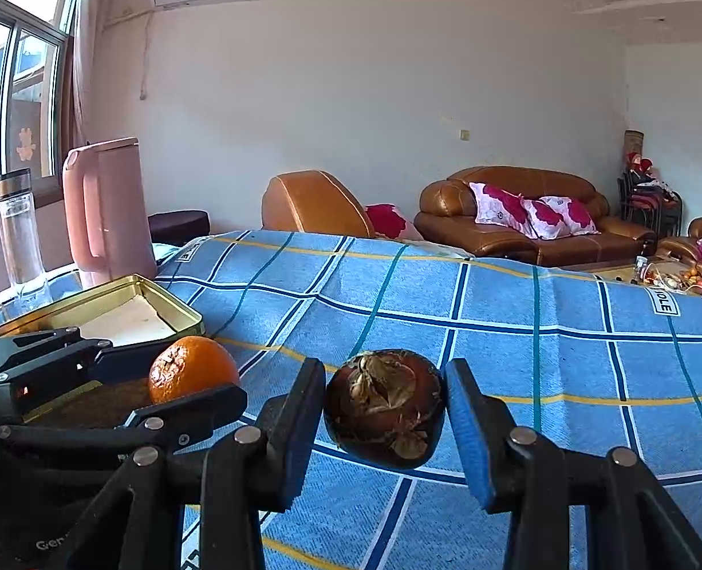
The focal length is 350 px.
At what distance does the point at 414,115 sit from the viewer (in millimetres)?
2479

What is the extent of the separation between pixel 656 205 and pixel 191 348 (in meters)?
3.91

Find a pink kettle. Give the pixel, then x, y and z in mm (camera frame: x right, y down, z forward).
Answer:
[106,209], at (-345, -101, 398)

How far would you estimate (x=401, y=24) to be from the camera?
7.093ft

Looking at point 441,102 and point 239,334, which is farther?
point 441,102

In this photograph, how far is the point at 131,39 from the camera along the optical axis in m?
1.71

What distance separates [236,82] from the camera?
2.09m

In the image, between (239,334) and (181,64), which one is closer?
(239,334)

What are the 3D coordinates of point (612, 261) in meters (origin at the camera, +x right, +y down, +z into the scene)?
(2.038, -0.172, 2.192)

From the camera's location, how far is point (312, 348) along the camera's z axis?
0.32 metres

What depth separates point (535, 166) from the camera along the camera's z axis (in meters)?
2.85

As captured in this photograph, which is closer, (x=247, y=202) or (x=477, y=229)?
(x=477, y=229)

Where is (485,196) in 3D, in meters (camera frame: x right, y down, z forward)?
(0.933, -0.620, 2.280)

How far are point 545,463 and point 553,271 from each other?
0.33m

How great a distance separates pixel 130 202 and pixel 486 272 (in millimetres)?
487

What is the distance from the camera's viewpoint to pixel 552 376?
0.25 meters

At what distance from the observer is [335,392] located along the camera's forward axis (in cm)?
11.3

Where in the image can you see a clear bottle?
(20,232)

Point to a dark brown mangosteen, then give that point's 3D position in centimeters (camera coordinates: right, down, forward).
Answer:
(385, 408), at (1.0, 3.8, 10.4)

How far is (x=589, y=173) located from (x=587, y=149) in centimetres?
26.1
